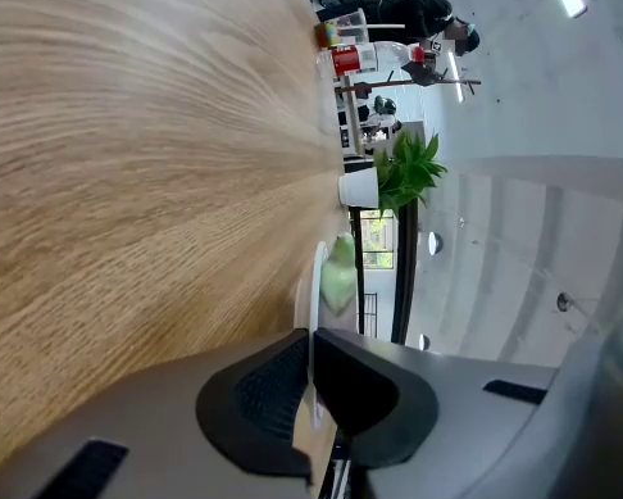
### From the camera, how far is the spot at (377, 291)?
about 632.7 cm

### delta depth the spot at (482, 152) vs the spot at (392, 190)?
about 275.9 cm

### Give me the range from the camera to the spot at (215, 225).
about 9.4 cm

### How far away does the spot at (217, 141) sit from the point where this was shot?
about 9.0 cm

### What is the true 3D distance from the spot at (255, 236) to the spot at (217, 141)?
about 6.5 cm

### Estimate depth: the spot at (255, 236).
about 13.1 cm

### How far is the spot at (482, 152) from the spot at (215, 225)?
about 536.4 cm

